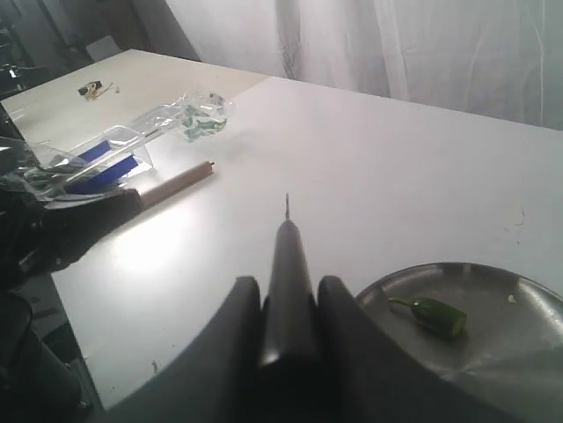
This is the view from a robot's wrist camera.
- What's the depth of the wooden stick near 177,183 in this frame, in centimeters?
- Around 89.1 centimeters
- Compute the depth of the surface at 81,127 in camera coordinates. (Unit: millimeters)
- Around 1443 millimeters
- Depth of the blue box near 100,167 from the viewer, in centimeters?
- Around 94.0 centimeters
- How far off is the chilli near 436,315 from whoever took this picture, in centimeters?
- Around 45.9 centimeters
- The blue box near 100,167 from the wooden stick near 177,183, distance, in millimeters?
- Around 185 millimeters
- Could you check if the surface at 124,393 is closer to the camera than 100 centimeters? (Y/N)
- Y
